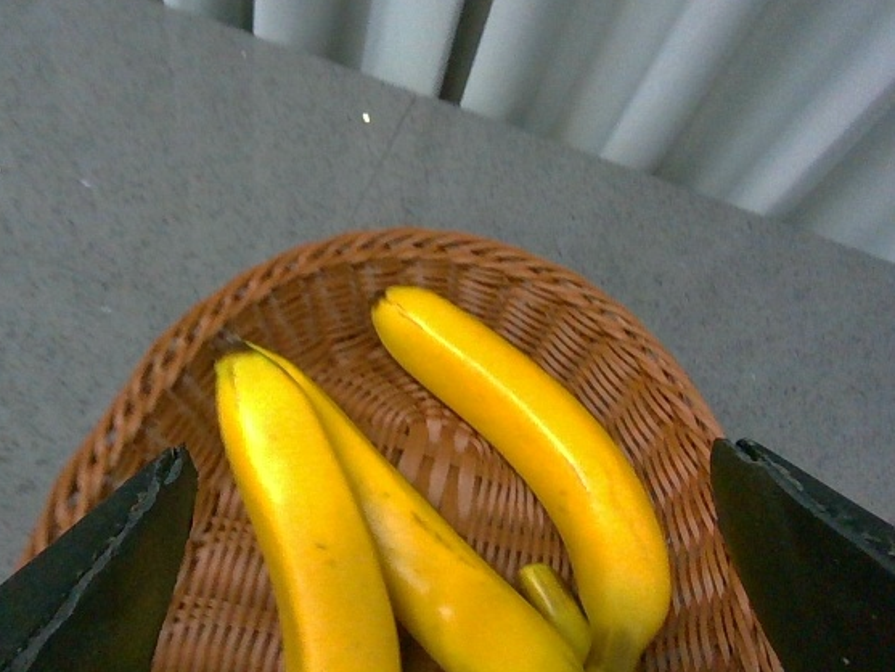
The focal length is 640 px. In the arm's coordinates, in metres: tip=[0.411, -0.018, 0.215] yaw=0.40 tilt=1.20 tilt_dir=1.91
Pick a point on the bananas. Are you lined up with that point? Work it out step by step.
Bananas: pixel (510, 410)
Spot straight below the gripper: (332, 642)
Gap right in the image ≈ 0.077 m
Gap up in the image ≈ 0.104 m
Image right, in the arm's axes = (cos(yaw), sin(yaw)) = (cos(0.40), sin(0.40)) = (0.921, 0.389)
Image up, in the arm's axes = (-sin(yaw), cos(yaw)) = (-0.389, 0.921)
Move = gap right * image right + gap up * image up = 0.077 * (0.921, 0.389) + 0.104 * (-0.389, 0.921) = (0.030, 0.126) m
New position = tip + move = (0.411, -0.018) + (0.030, 0.126) = (0.441, 0.108) m
Length of the move = sqrt(0.030^2 + 0.126^2) = 0.130 m
Lined up (within 0.02 m)? 0.130 >= 0.02, so no
